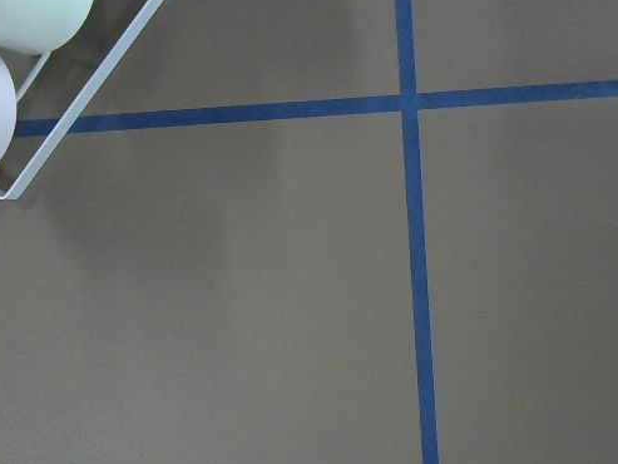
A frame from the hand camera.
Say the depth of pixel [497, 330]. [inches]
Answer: I'd estimate 14.1 inches.
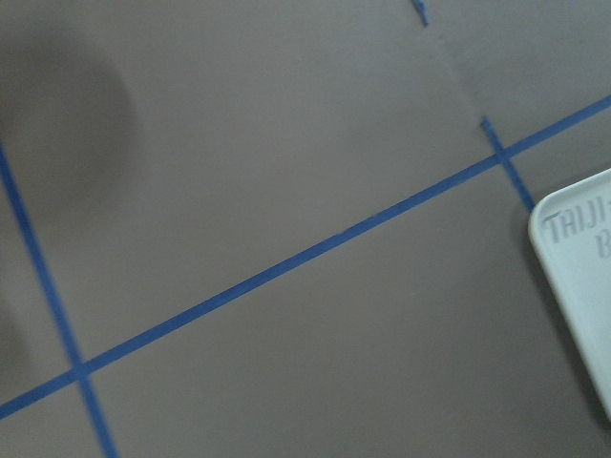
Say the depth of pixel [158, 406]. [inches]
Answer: I'd estimate 14.0 inches.
